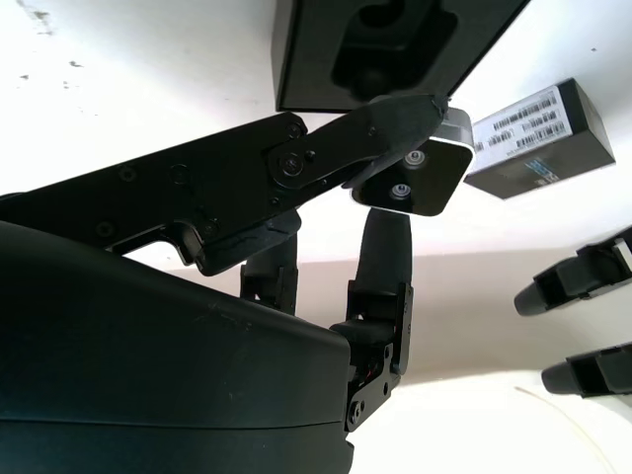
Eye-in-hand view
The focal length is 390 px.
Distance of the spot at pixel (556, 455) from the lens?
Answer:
96.7 centimetres
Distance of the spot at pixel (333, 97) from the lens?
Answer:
18.4 centimetres
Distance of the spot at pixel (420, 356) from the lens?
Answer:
102.4 centimetres
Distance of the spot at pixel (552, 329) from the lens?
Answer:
107.2 centimetres
